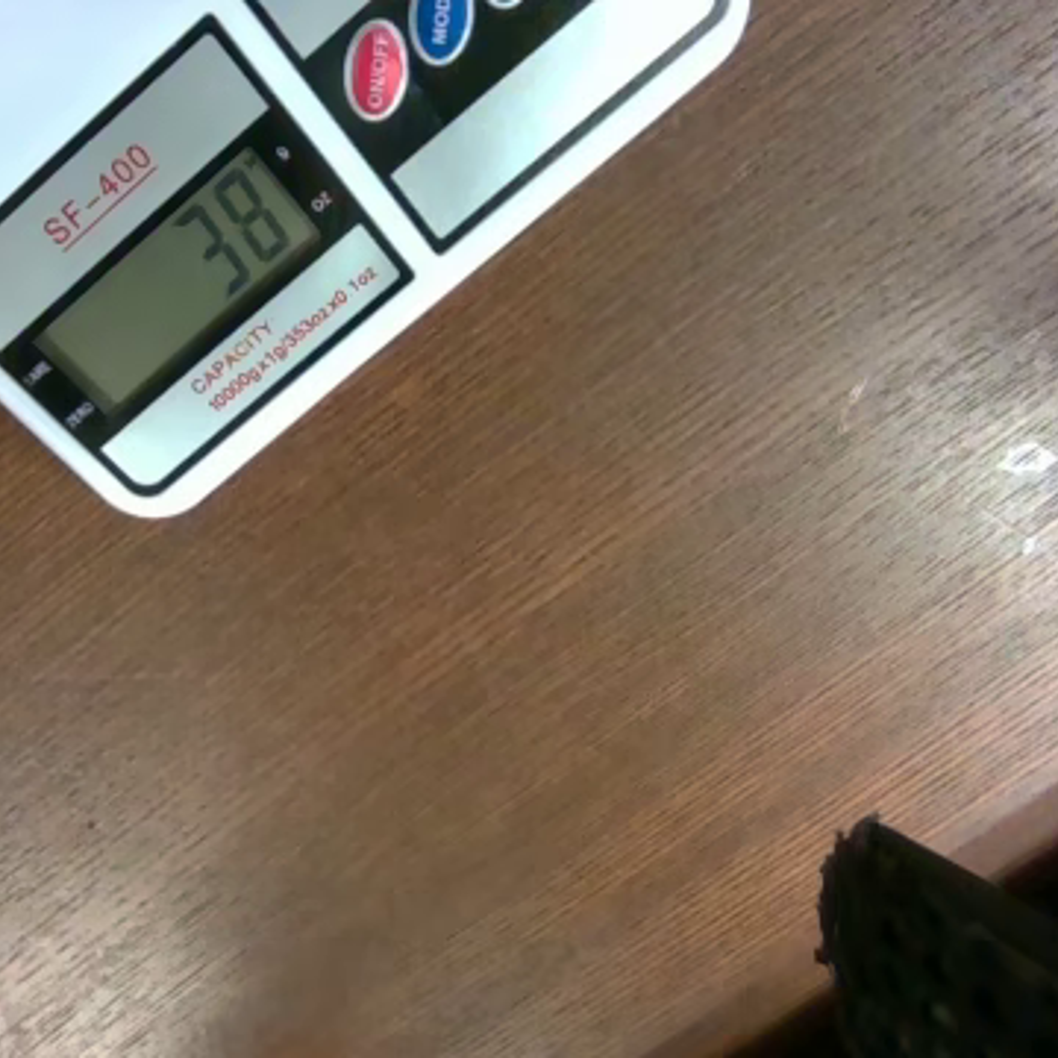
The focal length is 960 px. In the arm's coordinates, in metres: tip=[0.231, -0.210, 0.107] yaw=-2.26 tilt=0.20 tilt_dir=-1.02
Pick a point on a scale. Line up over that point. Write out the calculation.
Scale: at (163, 192)
Where the gripper would land: (357, 540)
Gap right in the image: about -0.034 m
Gap up in the image: about 0.070 m
Image right, in the arm's axes = (cos(yaw), sin(yaw)) = (cos(-2.26), sin(-2.26)) = (-0.636, -0.772)
Image up, in the arm's axes = (-sin(yaw), cos(yaw)) = (0.772, -0.636)
Move = gap right * image right + gap up * image up = -0.034 * (-0.636, -0.772) + 0.070 * (0.772, -0.636) = (0.076, -0.018) m
Target = tip + move = (0.231, -0.210) + (0.076, -0.018) = (0.307, -0.228) m
Length of the move = sqrt(0.076^2 + (-0.018)^2) = 0.078 m
Lined up before the move (within 0.02 m)? 0.078 >= 0.02, so no
